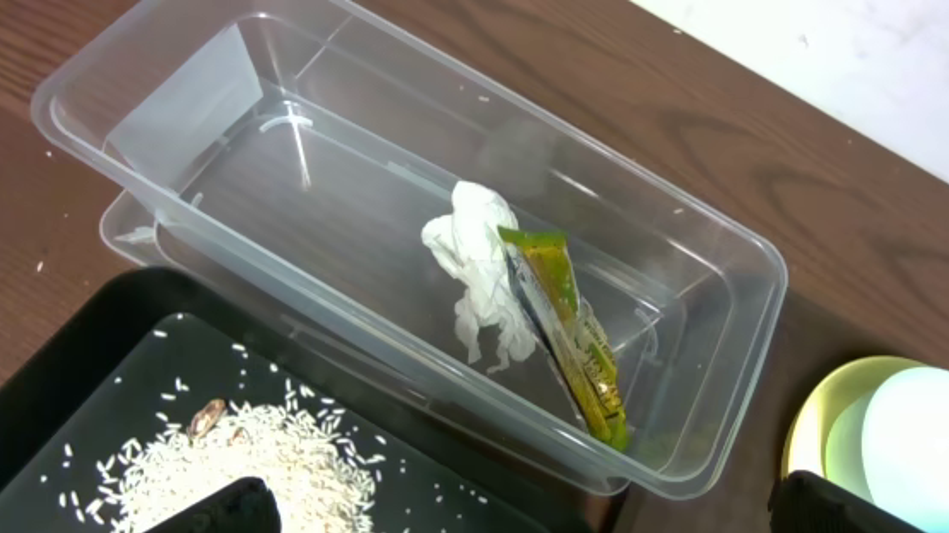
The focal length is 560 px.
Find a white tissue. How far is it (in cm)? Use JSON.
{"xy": [474, 272], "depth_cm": 30.7}
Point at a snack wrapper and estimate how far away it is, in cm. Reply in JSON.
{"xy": [566, 333], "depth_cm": 29.8}
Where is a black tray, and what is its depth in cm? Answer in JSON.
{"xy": [72, 357], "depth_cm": 26.9}
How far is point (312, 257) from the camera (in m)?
0.330
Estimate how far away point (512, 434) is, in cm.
30.2
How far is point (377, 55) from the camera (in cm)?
28.7
